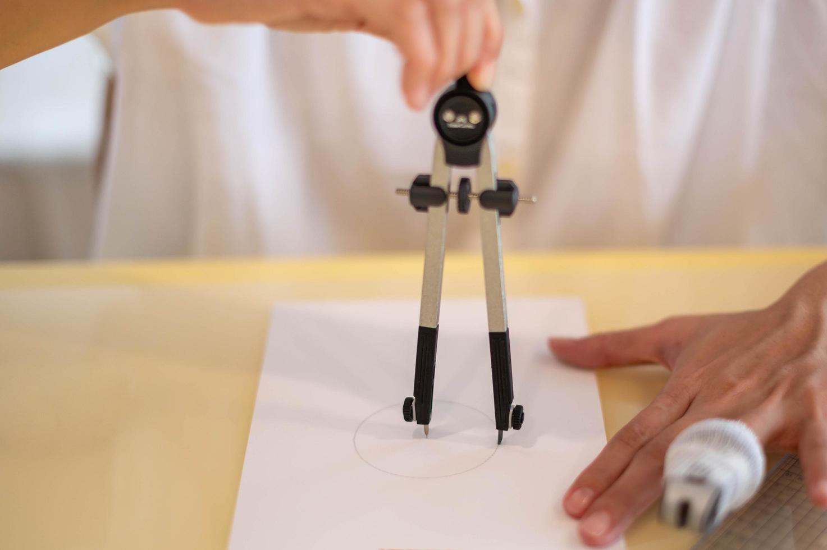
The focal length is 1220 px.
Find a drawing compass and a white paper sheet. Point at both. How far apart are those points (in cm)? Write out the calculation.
Drawing compass: pixel (496, 204), depth ≈ 51.0 cm
White paper sheet: pixel (385, 457), depth ≈ 55.7 cm
Difference across the image ≈ 12.3 cm
Depth difference = 55.7 - 51.0 = 4.7 cm
Total distance = sqrt(difference across the image^2 + depth difference^2) = sqrt(12.3^2 + 4.7^2) = 13.2 cm
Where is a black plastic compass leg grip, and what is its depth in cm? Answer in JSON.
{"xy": [501, 377], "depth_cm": 54.1}
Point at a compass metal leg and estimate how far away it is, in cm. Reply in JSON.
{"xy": [494, 295], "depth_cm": 52.7}
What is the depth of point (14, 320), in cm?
67.1
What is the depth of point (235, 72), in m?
0.783
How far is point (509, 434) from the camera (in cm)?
56.8
